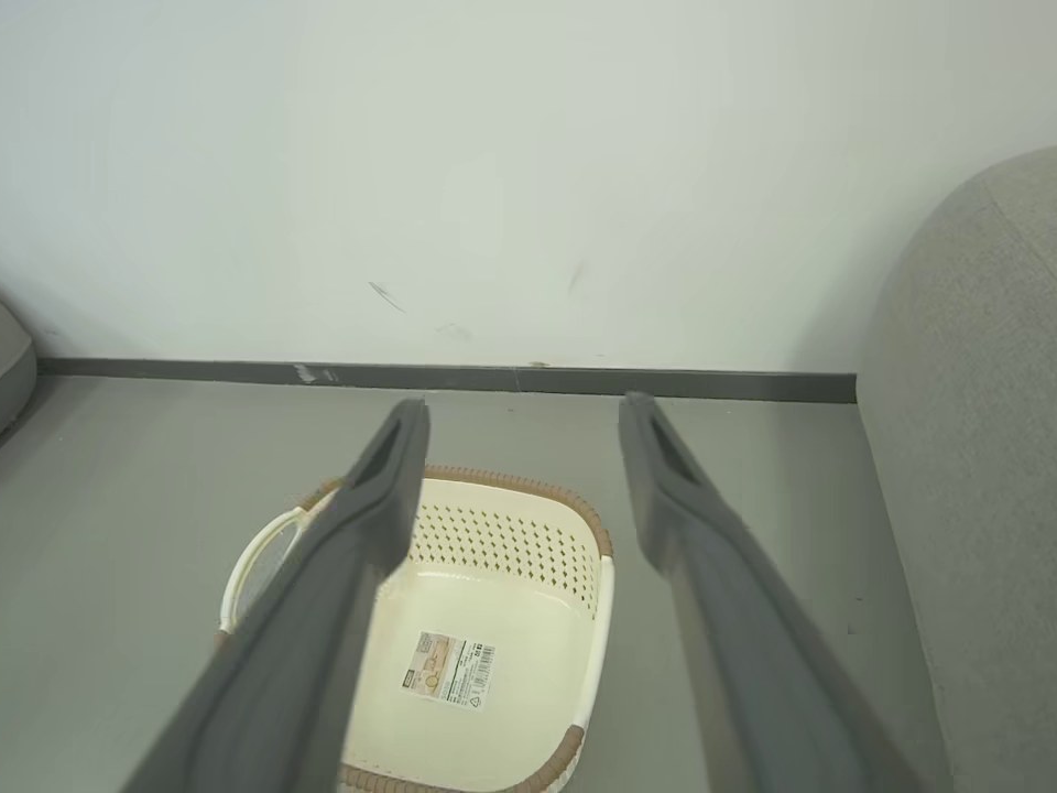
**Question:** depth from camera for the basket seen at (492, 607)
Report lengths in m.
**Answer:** around 0.527 m

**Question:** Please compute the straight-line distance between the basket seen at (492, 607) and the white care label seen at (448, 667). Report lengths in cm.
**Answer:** around 6.8 cm

